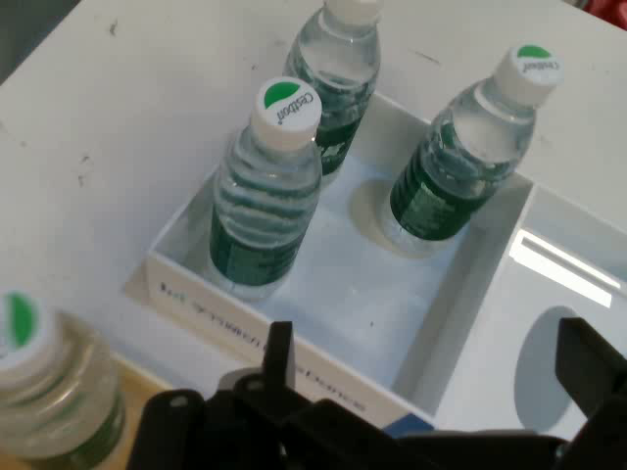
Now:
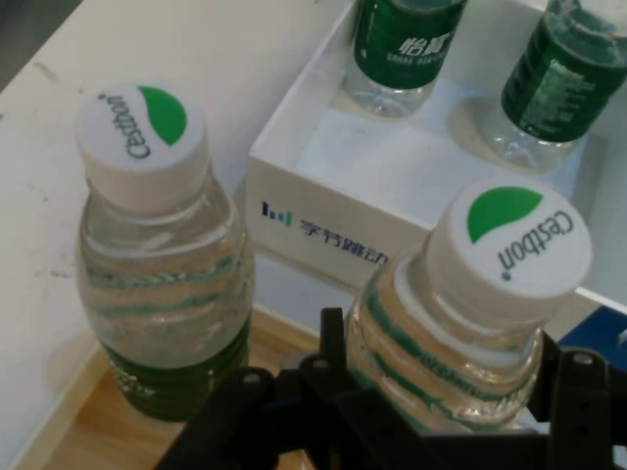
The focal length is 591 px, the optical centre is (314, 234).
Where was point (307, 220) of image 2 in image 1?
[196, 302]
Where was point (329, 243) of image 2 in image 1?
[215, 321]
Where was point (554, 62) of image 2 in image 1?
[423, 184]
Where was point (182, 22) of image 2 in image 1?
[125, 79]
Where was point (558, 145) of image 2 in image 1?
[431, 241]
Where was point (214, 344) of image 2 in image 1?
[73, 445]
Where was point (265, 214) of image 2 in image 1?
[163, 290]
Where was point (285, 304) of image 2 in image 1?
[176, 364]
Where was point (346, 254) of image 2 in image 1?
[229, 331]
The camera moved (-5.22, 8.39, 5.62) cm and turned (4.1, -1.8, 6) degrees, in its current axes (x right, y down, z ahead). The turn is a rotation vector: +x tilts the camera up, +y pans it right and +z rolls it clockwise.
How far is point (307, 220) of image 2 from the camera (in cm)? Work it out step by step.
Same point in image 1: (196, 302)
Lens distortion: small
With the camera's turn undone = (196, 302) rotated by (-4.1, 1.8, -6) degrees = (224, 356)
Shift in y = 356 - 220 = 136 px
Pixels from centre = 356 - 234 = 122 px
Depth = (focal length * move down - pixels from centre * move ahead) / shift = (591 * 8.39 - 122 * 5.62) / 136 = (4958.49 - 685.64) / 136 = 4272.85 / 136 = 31.4 cm
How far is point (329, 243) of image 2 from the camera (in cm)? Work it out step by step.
Same point in image 1: (215, 321)
Lens distortion: small
With the camera's turn undone = (215, 321) rotated by (-4.1, 1.8, -6) degrees = (245, 373)
Shift in y = 373 - 243 = 130 px
Pixels from centre = 373 - 234 = 139 px
Depth = (focal length * move down - pixels from centre * move ahead) / shift = (591 * 8.39 - 139 * 5.62) / 130 = (4958.49 - 781.18) / 130 = 4177.31 / 130 = 32.1 cm
